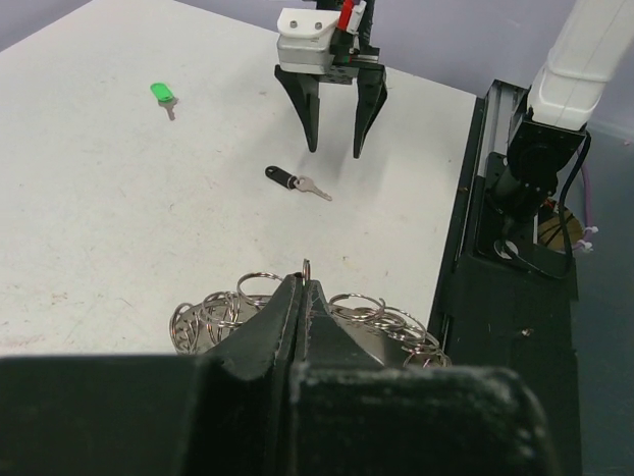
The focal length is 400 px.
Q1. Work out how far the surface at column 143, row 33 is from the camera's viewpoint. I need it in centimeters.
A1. Somewhere near 67.3 centimeters.

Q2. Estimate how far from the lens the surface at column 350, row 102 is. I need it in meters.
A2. Around 0.629 meters.

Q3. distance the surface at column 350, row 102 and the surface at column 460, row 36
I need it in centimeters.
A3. About 23.7 centimeters.

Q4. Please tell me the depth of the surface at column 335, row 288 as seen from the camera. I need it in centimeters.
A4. I'd say 42.7 centimeters.

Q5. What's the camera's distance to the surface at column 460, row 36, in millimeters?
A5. Looks like 677 millimeters.

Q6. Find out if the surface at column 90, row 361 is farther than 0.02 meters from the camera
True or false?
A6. True

